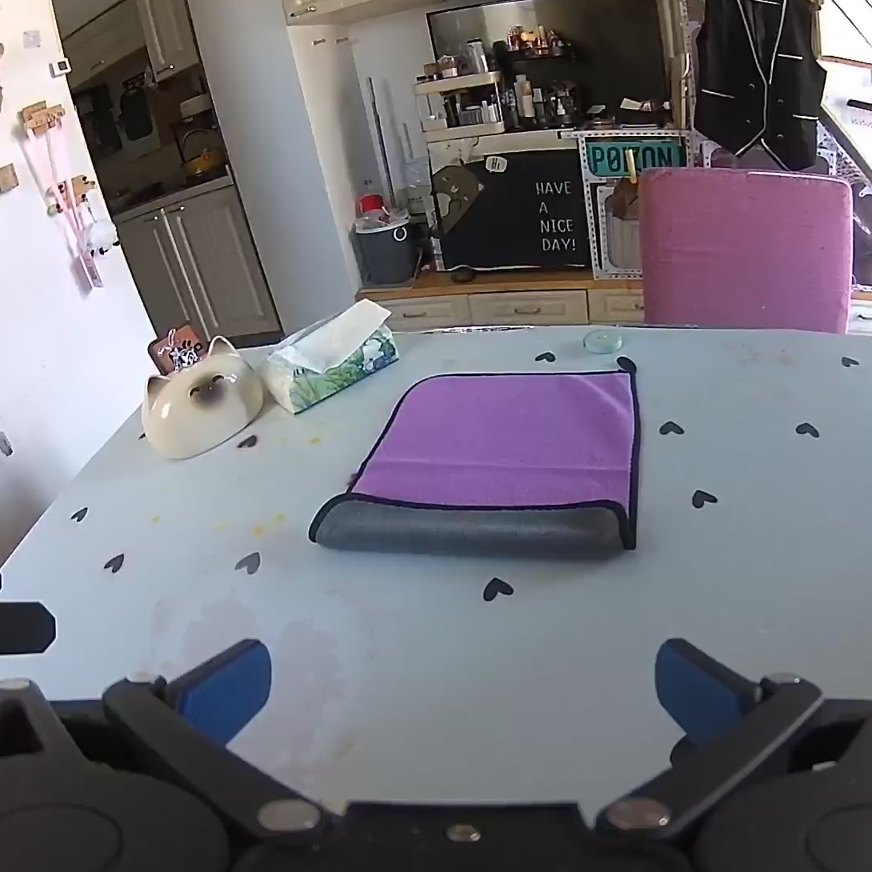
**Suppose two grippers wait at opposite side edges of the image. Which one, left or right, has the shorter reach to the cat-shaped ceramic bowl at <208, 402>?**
Left

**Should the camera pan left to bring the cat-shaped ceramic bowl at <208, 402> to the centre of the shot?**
Yes

